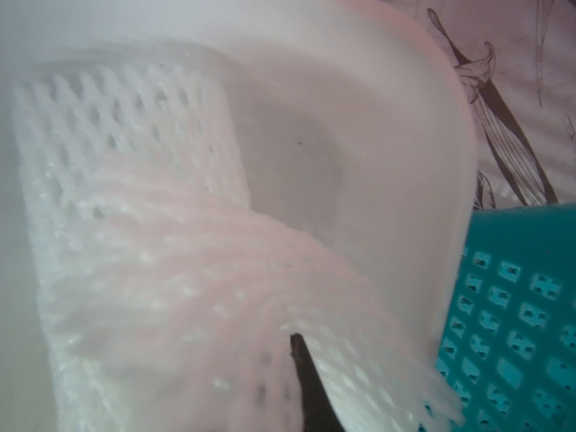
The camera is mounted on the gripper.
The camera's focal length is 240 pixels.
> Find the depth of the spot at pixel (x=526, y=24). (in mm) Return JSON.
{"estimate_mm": 153}
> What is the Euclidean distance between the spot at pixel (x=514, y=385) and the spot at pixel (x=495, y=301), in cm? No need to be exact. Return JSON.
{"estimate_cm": 3}
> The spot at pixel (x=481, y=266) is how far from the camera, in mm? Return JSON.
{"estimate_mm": 113}
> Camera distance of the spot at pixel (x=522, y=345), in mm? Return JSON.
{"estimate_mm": 90}
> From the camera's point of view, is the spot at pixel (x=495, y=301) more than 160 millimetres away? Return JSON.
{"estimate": false}
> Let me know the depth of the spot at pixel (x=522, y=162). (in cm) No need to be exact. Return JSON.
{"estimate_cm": 17}
